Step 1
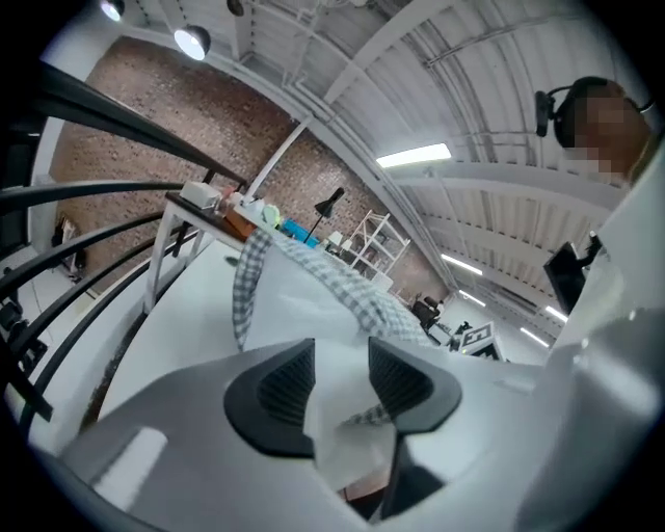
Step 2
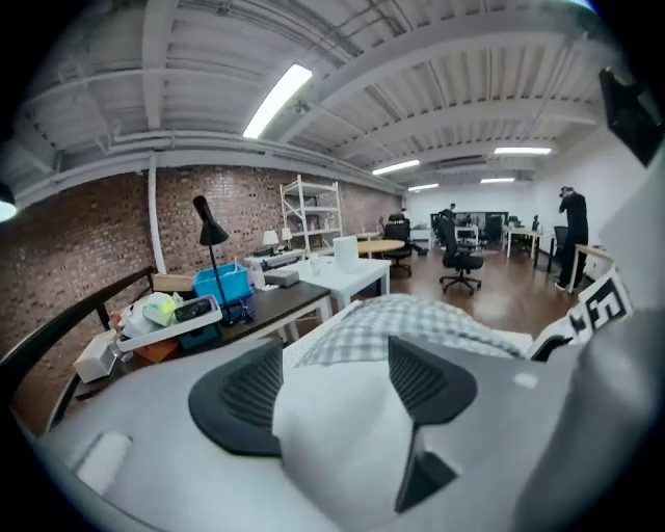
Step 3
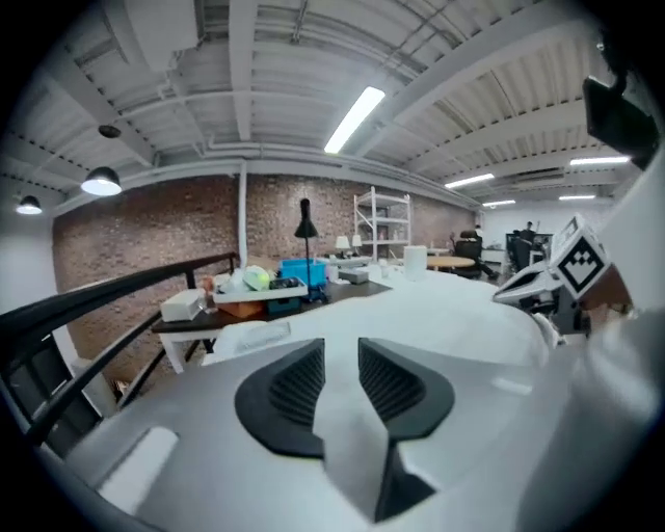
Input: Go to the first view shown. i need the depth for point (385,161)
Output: approx. 2.02 m
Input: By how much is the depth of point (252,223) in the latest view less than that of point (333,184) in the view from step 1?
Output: 0.44 m
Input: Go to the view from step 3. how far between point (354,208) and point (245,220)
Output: approx. 2.05 m
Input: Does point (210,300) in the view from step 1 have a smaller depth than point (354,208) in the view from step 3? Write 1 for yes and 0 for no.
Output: 1
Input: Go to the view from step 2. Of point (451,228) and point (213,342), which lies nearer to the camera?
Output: point (213,342)
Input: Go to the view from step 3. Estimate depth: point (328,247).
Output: approx. 3.01 m
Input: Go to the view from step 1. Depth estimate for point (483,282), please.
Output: approx. 4.05 m
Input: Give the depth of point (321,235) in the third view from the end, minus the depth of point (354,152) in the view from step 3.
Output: 0.72 m
